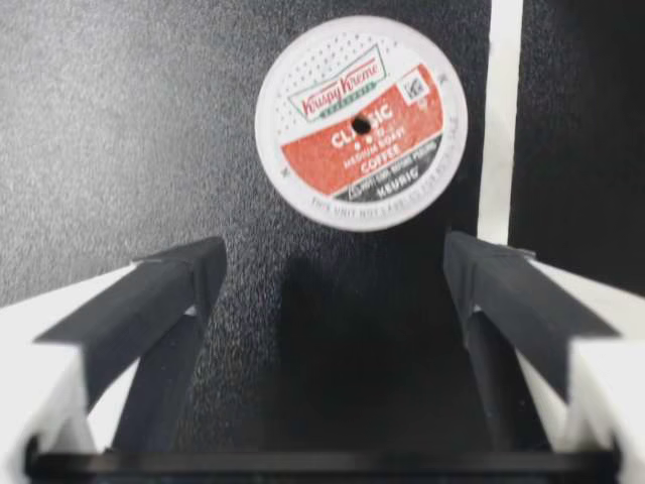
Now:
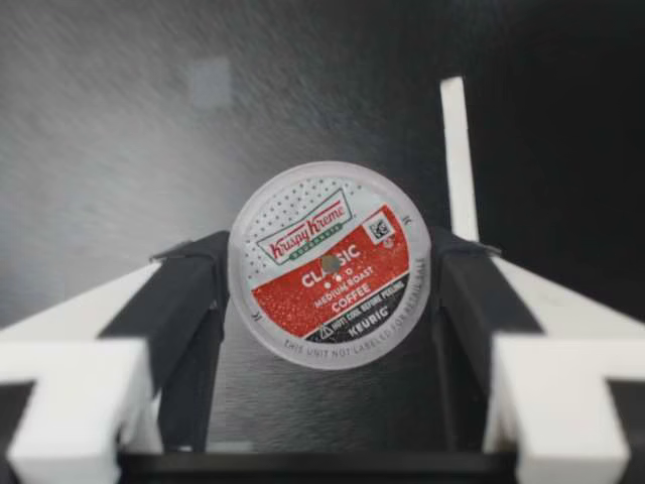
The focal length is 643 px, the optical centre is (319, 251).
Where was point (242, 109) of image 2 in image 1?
out of view
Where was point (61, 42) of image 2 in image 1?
out of view
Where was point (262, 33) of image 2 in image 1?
out of view
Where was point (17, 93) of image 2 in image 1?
out of view
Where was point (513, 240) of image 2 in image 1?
[573, 62]
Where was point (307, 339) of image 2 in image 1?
moved
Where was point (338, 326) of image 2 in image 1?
moved
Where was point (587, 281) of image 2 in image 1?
out of view
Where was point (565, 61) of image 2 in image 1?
out of view
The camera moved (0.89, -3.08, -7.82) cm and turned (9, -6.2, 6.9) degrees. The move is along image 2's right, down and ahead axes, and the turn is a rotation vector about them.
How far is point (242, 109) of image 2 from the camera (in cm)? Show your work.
Match in image 1: out of view, so can't triangulate
Estimated depth ≈ 28.6 cm
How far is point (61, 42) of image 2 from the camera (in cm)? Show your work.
Match in image 1: out of view, so can't triangulate
Estimated depth ≈ 30.4 cm
